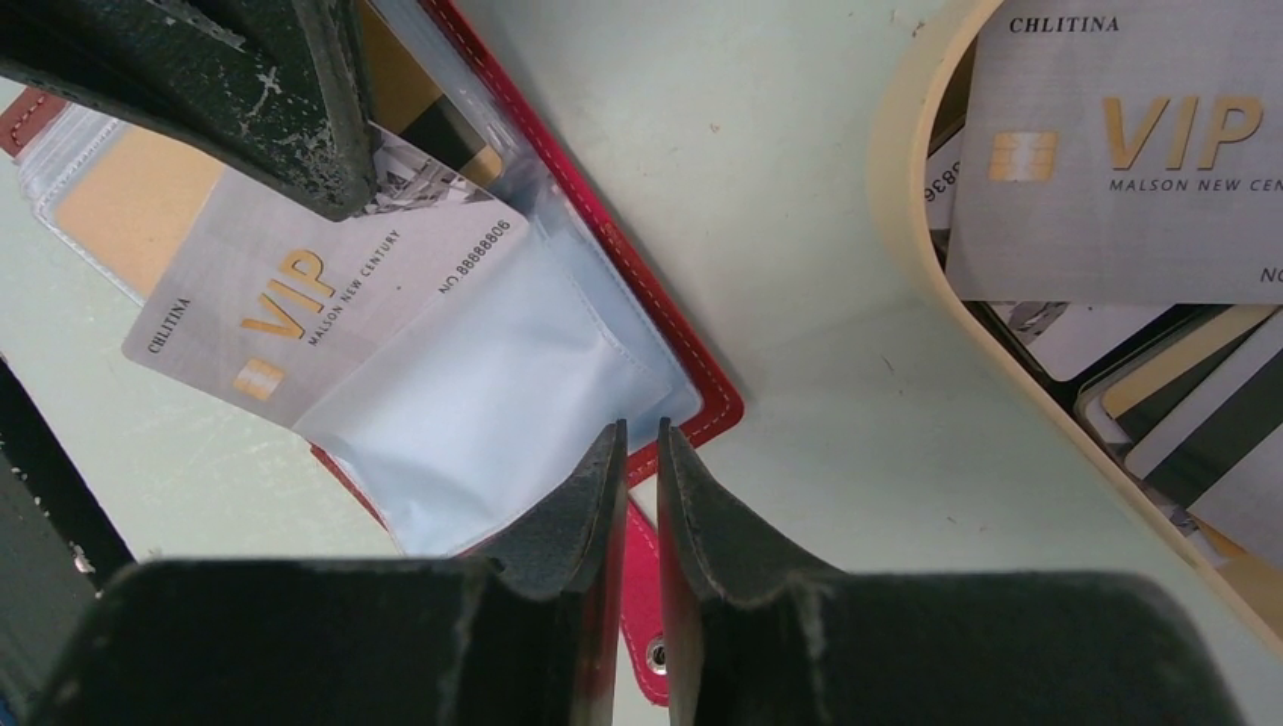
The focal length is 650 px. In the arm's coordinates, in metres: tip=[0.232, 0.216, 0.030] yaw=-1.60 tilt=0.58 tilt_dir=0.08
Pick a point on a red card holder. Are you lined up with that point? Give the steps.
Red card holder: at (683, 339)
Going straight down, the gripper lands at: (644, 416)
Offset right in the image ≈ 0.008 m
Offset up in the image ≈ 0.019 m
Image right, in the arm's axes = (cos(yaw), sin(yaw)) = (cos(-1.60), sin(-1.60)) = (-0.029, -1.000)
Image up, in the arm's axes = (-sin(yaw), cos(yaw)) = (1.000, -0.029)
Move = offset right · image right + offset up · image up = 0.008 · (-0.029, -1.000) + 0.019 · (1.000, -0.029) = (0.019, -0.009) m
Target = tip + move = (0.232, 0.216) + (0.019, -0.009) = (0.251, 0.207) m
Length of the move = √(0.019² + (-0.009)²) = 0.021 m
Lined up (within 0.02 m)? 0.021 ≥ 0.02, so no
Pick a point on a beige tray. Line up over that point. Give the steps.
Beige tray: at (932, 56)
Going straight down, the gripper lands at: (644, 416)
Offset right in the image ≈ 0.050 m
Offset up in the image ≈ 0.078 m
Image right, in the arm's axes = (cos(yaw), sin(yaw)) = (cos(-1.60), sin(-1.60)) = (-0.029, -1.000)
Image up, in the arm's axes = (-sin(yaw), cos(yaw)) = (1.000, -0.029)
Move = offset right · image right + offset up · image up = 0.050 · (-0.029, -1.000) + 0.078 · (1.000, -0.029) = (0.077, -0.052) m
Target = tip + move = (0.232, 0.216) + (0.077, -0.052) = (0.309, 0.164) m
Length of the move = √(0.077² + (-0.052)²) = 0.093 m
Lined up already (within 0.02 m)? 0.093 ≥ 0.02, so no
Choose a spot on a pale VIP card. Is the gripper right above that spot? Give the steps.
Pale VIP card: at (291, 288)
Going straight down, the gripper lands at: (644, 416)
Offset right in the image ≈ -0.077 m
Offset up in the image ≈ 0.034 m
Image right, in the arm's axes = (cos(yaw), sin(yaw)) = (cos(-1.60), sin(-1.60)) = (-0.029, -1.000)
Image up, in the arm's axes = (-sin(yaw), cos(yaw)) = (1.000, -0.029)
Move = offset right · image right + offset up · image up = -0.077 · (-0.029, -1.000) + 0.034 · (1.000, -0.029) = (0.036, 0.076) m
Target = tip + move = (0.232, 0.216) + (0.036, 0.076) = (0.268, 0.292) m
Length of the move = √(0.036² + 0.076²) = 0.084 m
Lined up (within 0.02 m)? 0.084 ≥ 0.02, so no
